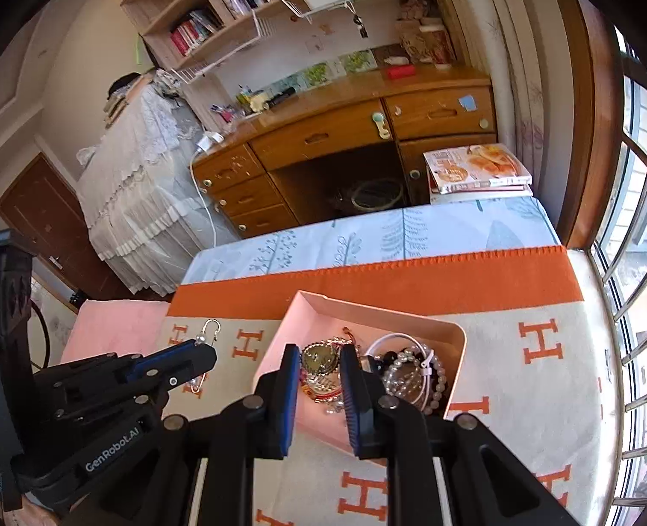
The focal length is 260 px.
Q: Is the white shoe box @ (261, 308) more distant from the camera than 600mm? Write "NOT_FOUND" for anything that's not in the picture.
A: NOT_FOUND
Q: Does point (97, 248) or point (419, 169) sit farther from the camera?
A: point (97, 248)
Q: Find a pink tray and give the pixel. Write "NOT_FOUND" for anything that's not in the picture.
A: (314, 308)
